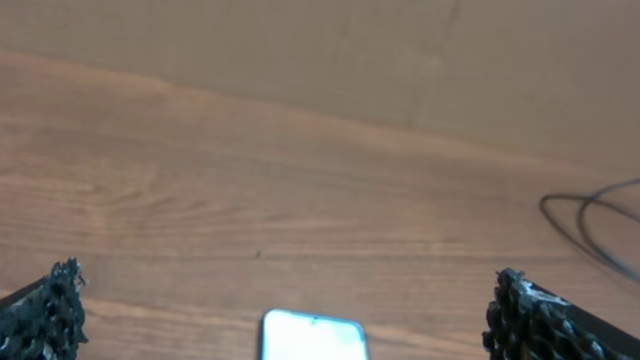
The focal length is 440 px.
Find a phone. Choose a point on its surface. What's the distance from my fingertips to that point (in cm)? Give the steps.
Where the fingertips would meet: at (287, 296), depth ≈ 9.5 cm
Phone: at (312, 344), depth ≈ 31.1 cm
Forward = object depth − fingertip depth = 31.1 − 9.5 = 21.6 cm
Right of the fingertips ≈ 1.6 cm
Down from the fingertips ≈ 11.1 cm
Straight-line distance = √(forward² + right² + down²) = √(21.6² + 1.6² + 11.1²) = 24.3 cm
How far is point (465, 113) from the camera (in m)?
0.692
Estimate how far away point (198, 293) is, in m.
0.325
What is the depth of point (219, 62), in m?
0.616
